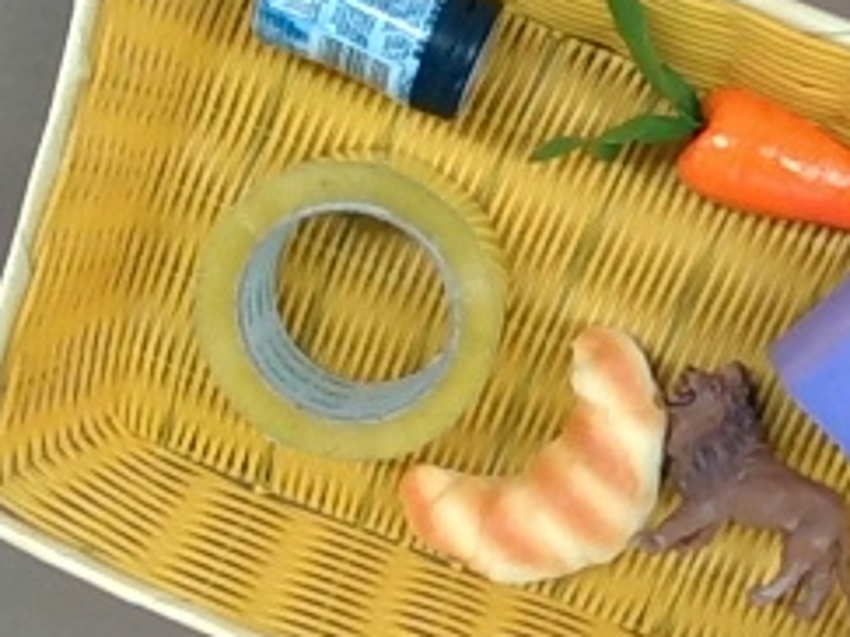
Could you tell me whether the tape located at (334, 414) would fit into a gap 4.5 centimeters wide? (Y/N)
N
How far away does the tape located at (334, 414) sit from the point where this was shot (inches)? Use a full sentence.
In camera coordinates, the tape located at (334, 414) has a depth of 19.9 inches.
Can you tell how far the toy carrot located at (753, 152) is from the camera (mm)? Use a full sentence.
In camera coordinates, the toy carrot located at (753, 152) has a depth of 485 millimeters.
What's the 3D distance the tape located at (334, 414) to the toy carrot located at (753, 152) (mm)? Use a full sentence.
Between the tape located at (334, 414) and the toy carrot located at (753, 152), the distance is 182 millimeters.
